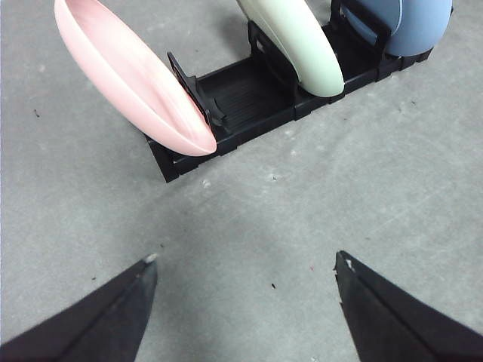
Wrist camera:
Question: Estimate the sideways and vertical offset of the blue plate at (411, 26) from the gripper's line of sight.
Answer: 18 centimeters right, then 10 centimeters up

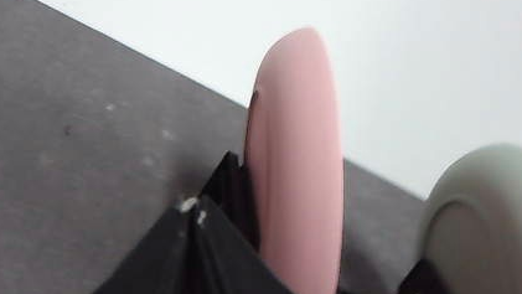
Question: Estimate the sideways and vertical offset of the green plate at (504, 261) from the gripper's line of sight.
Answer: 18 centimeters right, then 14 centimeters down

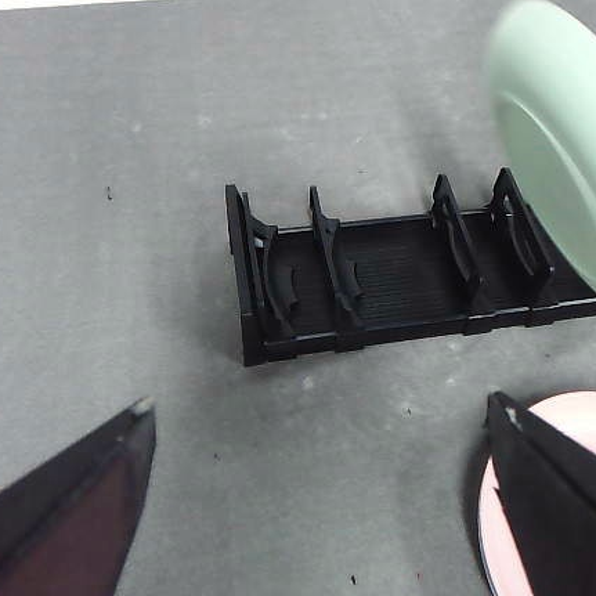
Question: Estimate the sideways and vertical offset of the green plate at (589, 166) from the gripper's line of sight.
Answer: 11 centimeters right, then 2 centimeters up

